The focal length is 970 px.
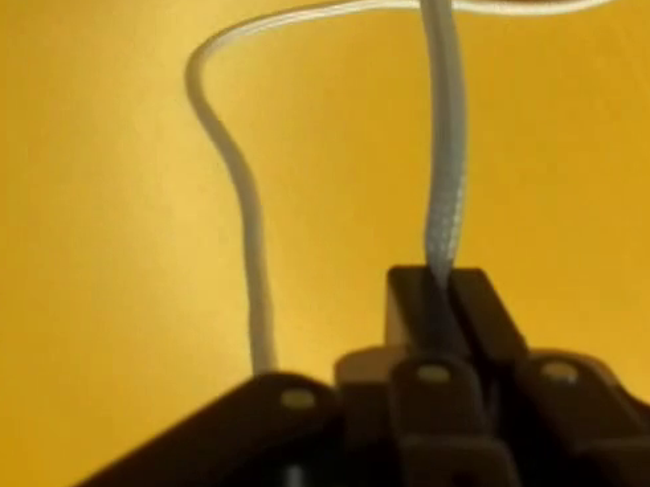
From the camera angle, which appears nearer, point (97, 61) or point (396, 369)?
point (396, 369)

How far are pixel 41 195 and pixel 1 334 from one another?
0.104 meters

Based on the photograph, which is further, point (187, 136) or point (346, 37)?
point (187, 136)

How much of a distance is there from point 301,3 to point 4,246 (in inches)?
8.23

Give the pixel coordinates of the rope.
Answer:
(445,102)

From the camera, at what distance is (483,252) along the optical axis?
1.698 feet

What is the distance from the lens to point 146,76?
0.448 meters

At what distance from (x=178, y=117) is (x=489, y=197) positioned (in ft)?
0.530

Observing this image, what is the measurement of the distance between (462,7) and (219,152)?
0.446 feet

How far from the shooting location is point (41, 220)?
0.498 meters

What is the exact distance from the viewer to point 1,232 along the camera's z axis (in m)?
0.501

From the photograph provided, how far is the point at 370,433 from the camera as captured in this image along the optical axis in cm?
12.4

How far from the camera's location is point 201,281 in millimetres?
526

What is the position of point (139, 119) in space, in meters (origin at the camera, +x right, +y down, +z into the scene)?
(-0.090, -0.060, 0.462)

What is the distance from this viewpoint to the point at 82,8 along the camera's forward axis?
0.427m

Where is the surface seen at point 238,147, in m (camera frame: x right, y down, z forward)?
(-0.043, -0.047, 0.473)

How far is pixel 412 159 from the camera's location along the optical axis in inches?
18.88
